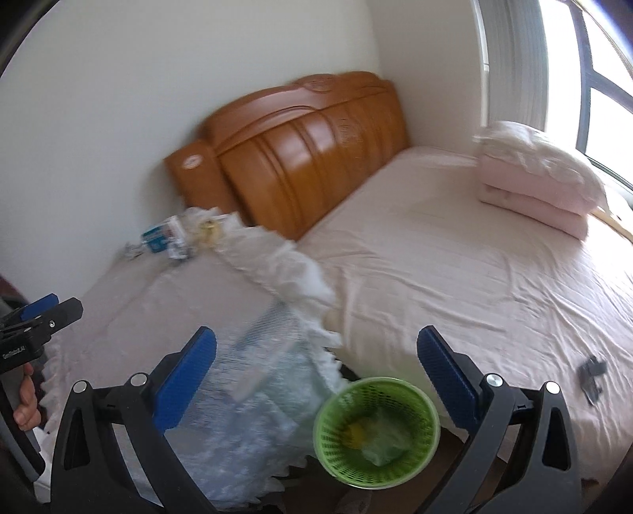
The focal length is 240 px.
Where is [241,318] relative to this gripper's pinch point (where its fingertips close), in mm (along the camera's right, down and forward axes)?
(-110, 49, 215)

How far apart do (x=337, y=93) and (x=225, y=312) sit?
108.1cm

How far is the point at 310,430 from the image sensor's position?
49.8 centimetres

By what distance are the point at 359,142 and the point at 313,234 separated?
0.536 metres

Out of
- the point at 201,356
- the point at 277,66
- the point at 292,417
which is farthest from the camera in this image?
the point at 277,66

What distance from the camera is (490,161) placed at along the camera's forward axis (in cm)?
75.8

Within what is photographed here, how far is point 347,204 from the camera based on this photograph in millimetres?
1072

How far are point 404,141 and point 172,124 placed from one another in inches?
54.82

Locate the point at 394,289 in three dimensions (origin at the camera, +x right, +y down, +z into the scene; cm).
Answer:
(23.3, 8.6, 69.9)

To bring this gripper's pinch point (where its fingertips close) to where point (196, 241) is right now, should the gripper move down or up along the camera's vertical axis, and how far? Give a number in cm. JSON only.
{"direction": "up", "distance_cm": 8.1}

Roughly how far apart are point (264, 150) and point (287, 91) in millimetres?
292

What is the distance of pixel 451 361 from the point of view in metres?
0.080

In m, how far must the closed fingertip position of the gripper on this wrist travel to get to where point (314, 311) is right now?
0.274

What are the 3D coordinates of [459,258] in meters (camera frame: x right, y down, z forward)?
(0.487, -0.006, 0.727)

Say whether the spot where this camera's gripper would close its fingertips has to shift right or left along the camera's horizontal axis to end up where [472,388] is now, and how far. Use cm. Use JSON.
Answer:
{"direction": "right", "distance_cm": 5.3}

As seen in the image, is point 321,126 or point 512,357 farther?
point 321,126

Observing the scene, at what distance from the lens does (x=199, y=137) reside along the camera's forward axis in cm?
67.0

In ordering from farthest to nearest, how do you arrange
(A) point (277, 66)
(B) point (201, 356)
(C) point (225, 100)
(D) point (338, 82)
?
(D) point (338, 82), (A) point (277, 66), (C) point (225, 100), (B) point (201, 356)

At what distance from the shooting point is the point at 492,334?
0.513 metres

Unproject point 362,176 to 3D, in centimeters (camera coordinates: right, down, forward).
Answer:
(23.7, -42.7, 117.0)

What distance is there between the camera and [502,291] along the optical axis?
594 mm

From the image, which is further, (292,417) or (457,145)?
(457,145)

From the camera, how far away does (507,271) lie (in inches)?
25.15

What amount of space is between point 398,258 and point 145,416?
2.646 ft

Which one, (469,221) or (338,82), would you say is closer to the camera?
(469,221)

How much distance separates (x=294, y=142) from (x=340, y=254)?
0.451 metres

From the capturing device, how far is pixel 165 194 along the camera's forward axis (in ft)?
2.203
